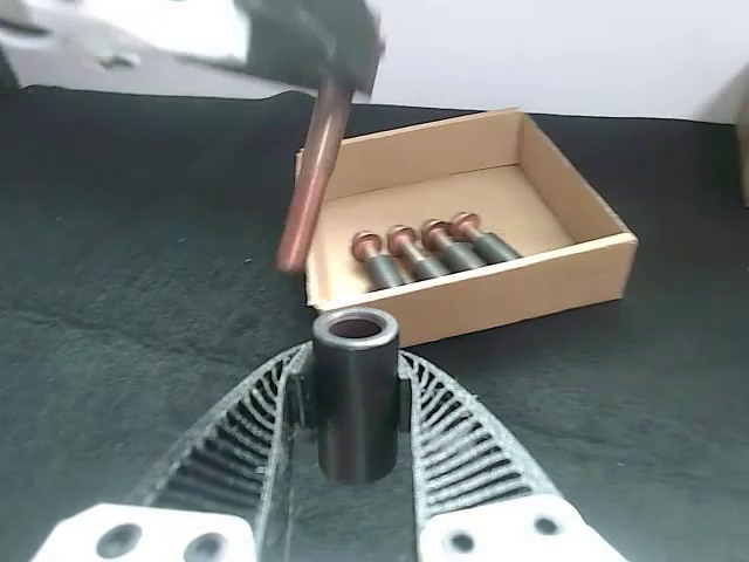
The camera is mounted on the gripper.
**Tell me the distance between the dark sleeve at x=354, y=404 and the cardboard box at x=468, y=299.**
5.9 inches.

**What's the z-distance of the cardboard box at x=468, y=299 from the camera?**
10.2 inches.

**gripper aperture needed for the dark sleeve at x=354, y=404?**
0.8 inches.

